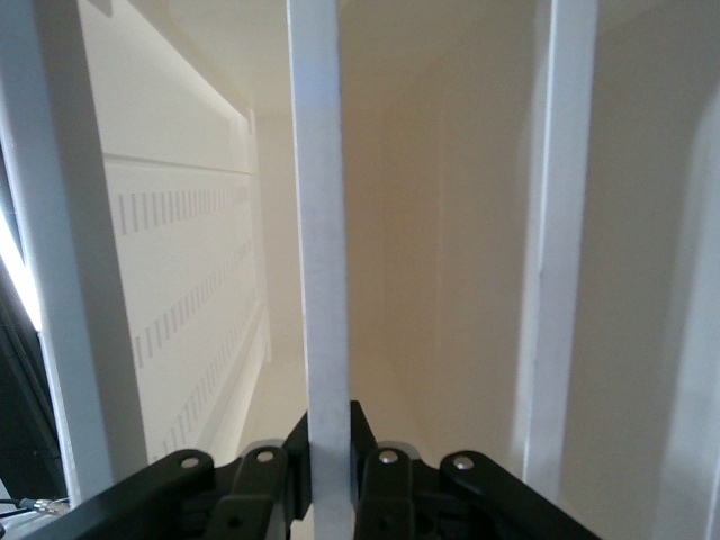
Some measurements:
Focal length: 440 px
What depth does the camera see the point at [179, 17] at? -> It's roughly 175 mm from the lens.
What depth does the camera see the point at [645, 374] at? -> It's roughly 181 mm from the lens.
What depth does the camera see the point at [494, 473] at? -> It's roughly 110 mm from the lens.
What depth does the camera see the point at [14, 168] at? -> It's roughly 97 mm from the lens.
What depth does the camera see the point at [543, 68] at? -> It's roughly 124 mm from the lens.
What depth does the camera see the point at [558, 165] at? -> It's roughly 118 mm from the lens.
